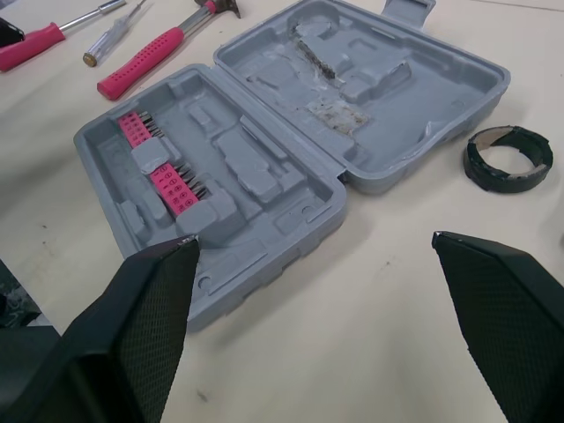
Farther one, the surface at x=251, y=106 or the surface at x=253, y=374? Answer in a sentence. The surface at x=251, y=106 is more distant.
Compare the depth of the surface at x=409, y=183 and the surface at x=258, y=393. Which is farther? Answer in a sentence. The surface at x=409, y=183 is further away.
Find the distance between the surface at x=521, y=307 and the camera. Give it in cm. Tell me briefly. 6.5 cm or so.
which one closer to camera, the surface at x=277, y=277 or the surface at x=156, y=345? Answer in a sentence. The surface at x=156, y=345 is nearer the lens.
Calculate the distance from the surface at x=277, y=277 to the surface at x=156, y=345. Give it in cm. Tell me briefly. Looks like 12.1 cm.
